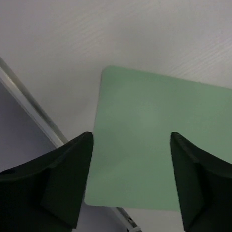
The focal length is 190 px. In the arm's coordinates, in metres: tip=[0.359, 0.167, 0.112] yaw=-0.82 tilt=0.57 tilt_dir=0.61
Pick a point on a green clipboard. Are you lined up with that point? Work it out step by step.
Green clipboard: pixel (149, 138)
Spot straight below the gripper: (126, 101)
Offset right in the picture ≈ 0.032 m
Offset up in the picture ≈ -0.056 m
Picture right, in the arm's axes = (cos(yaw), sin(yaw)) = (cos(-0.82), sin(-0.82)) = (0.682, -0.731)
Picture up, in the arm's axes = (-sin(yaw), cos(yaw)) = (0.731, 0.682)
Move = offset right * picture right + offset up * picture up = 0.032 * (0.682, -0.731) + (-0.056) * (0.731, 0.682) = (-0.019, -0.062) m
Target = tip + move = (0.359, 0.167) + (-0.019, -0.062) = (0.340, 0.105) m
Distance to move = sqrt((-0.019)^2 + (-0.062)^2) = 0.065 m
Lined up (within 0.02 m)? 0.065 >= 0.02, so no
